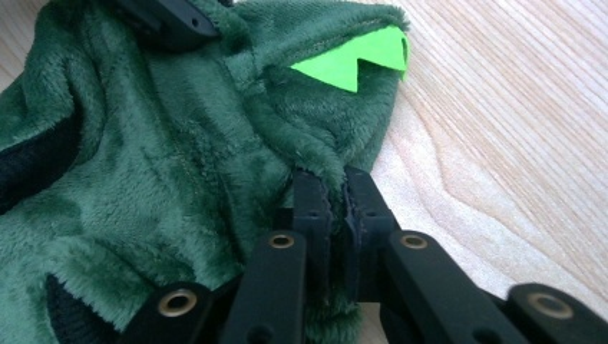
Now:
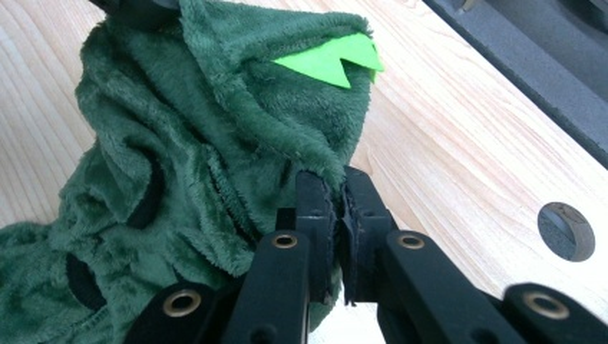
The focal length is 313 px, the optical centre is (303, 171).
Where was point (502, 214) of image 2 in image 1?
out of view
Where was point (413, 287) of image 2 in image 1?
on the gripper
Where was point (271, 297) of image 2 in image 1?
on the gripper
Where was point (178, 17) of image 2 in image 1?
moved
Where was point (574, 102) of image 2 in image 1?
out of view
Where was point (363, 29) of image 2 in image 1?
moved
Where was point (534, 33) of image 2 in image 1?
out of view
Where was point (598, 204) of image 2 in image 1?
out of view
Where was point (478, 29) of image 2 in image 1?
out of view
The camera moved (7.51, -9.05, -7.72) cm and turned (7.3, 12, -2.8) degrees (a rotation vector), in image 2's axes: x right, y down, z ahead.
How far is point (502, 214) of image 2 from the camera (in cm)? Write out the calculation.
In image 1: out of view, so can't triangulate
Estimated depth: about 25.5 cm
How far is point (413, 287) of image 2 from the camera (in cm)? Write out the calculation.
In image 1: it moves with the camera, so can't triangulate
Estimated depth: about 5.5 cm
